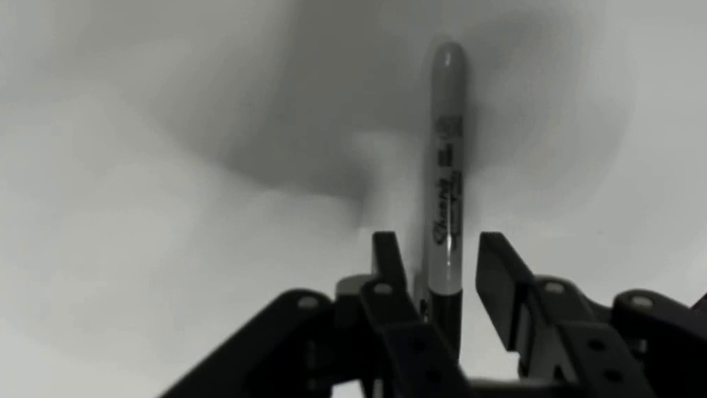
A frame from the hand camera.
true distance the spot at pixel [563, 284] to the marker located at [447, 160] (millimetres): 59
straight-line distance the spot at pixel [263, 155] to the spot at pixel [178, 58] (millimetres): 39
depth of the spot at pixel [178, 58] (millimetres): 148
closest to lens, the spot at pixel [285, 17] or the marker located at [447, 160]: spot at pixel [285, 17]
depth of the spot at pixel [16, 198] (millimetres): 162
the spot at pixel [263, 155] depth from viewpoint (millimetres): 167
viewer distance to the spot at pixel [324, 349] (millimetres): 116
